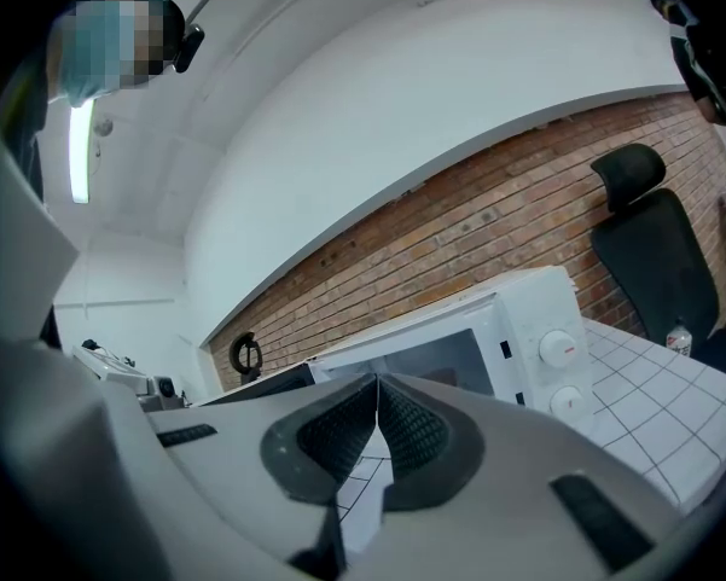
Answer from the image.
Question: From the camera, how far is the microwave at (x=517, y=332)?
A) 154 mm B) 82 mm C) 289 mm
Answer: A) 154 mm

Question: By how much does the camera's distance to the surface at (x=290, y=319) exceed its distance to the surface at (x=375, y=149)?
A) 486 mm B) 991 mm
Answer: A) 486 mm

Question: is the surface at (x=442, y=201) further away than 1300 mm from cam
A) Yes B) No
Answer: B) No

Question: How far off is the surface at (x=454, y=318) from whoever took this picture?
A) 62 mm B) 116 mm C) 216 mm D) 33 mm
Answer: C) 216 mm

Question: Let me know the depth of the surface at (x=302, y=211).
A) 120 mm B) 223 mm C) 781 mm D) 418 mm
Answer: C) 781 mm

Question: How far does the surface at (x=442, y=201) sit from the microwave at (x=517, y=332)?
A) 398 mm B) 618 mm C) 257 mm
Answer: B) 618 mm

Question: Depth estimate for the surface at (x=346, y=406), please.
A) 53 mm B) 103 mm C) 145 mm D) 74 mm
Answer: D) 74 mm

